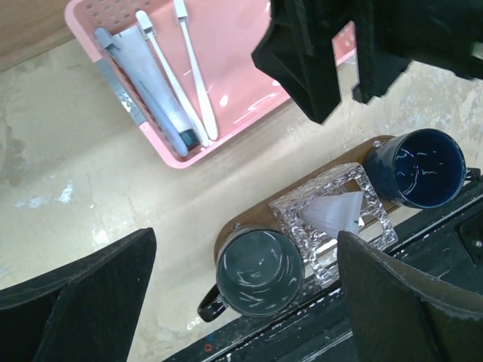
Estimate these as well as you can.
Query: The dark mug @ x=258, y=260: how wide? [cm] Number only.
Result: 8.6
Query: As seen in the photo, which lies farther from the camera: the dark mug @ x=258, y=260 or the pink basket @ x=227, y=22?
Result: pink basket
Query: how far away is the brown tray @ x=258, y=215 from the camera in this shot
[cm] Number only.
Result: 41.7
